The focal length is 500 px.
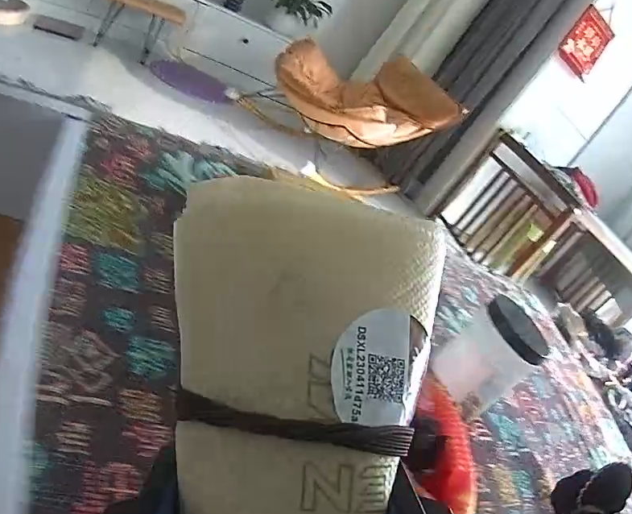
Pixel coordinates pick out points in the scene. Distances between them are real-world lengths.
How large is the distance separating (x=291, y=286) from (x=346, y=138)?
2.153m

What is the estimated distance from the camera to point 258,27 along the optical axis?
2.693 meters

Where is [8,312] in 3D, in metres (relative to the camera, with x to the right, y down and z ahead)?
(-0.124, 0.019, 0.172)

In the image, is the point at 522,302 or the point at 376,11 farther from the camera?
the point at 376,11

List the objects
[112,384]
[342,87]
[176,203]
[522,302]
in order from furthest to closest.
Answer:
1. [342,87]
2. [522,302]
3. [176,203]
4. [112,384]

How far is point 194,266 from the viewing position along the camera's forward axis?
99mm

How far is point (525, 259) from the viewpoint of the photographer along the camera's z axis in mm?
2384

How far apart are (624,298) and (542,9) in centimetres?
205.9

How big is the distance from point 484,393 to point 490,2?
2.972 m

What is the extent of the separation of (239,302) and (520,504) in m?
0.489

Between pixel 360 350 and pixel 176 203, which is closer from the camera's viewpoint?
pixel 360 350

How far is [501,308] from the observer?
0.465 metres

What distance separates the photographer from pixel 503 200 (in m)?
2.642

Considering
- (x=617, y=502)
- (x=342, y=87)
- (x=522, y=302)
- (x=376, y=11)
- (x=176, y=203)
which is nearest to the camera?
(x=617, y=502)

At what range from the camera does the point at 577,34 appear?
2.322m

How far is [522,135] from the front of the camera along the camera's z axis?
2724 millimetres

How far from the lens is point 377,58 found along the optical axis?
294.2 centimetres

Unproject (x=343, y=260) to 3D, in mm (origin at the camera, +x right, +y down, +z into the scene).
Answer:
(6, 1, 100)

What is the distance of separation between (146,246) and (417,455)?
0.285 m

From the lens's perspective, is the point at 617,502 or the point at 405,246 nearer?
the point at 405,246

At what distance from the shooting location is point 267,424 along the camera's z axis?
95 millimetres

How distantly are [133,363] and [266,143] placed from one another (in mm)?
2099

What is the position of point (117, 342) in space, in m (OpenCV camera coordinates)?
(-0.138, 0.057, 0.321)
